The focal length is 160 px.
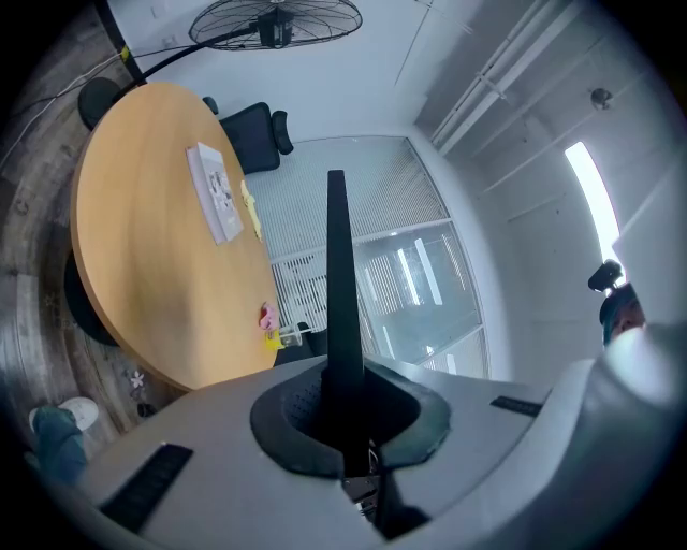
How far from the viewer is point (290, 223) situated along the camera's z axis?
1.117 m

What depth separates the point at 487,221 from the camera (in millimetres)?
1502

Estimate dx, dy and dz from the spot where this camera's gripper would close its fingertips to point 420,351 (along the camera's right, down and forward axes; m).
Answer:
(0.607, 0.578, 1.066)

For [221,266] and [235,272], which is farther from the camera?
[235,272]

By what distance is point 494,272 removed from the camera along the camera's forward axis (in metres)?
1.413

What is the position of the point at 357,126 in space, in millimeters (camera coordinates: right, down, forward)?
(141, -1558, 1350)

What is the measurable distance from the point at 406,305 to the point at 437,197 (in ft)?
3.734

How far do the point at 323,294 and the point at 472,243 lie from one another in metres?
1.566

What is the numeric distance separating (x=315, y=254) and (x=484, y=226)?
1894mm

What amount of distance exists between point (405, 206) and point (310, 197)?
0.809 meters

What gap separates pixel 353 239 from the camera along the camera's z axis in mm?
1189

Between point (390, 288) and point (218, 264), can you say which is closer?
point (218, 264)

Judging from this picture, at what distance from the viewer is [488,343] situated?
49.22 inches

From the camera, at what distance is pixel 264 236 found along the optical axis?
1069 millimetres

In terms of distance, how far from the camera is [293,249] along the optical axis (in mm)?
1096

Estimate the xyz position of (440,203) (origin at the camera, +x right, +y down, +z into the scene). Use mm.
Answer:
(956, -706, 1404)

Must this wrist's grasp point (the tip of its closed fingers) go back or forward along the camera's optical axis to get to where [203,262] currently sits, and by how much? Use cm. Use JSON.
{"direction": "forward", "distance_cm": 19.1}

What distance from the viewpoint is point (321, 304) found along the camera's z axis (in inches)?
43.56

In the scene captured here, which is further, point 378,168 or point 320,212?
point 378,168

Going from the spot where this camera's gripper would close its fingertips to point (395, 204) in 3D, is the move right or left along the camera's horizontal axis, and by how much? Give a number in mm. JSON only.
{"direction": "right", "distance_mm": 431}

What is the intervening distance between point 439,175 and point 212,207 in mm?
1998

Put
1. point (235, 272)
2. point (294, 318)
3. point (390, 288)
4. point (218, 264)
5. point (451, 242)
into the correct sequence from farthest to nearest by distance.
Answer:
point (451, 242)
point (390, 288)
point (294, 318)
point (235, 272)
point (218, 264)

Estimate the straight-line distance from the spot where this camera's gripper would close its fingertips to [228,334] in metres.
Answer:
0.373

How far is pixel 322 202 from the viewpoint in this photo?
1.184 metres

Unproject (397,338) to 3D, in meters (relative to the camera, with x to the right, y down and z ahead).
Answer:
(0.407, 0.497, 1.162)

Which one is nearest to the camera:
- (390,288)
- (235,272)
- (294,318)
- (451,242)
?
(235,272)

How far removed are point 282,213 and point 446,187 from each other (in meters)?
1.648
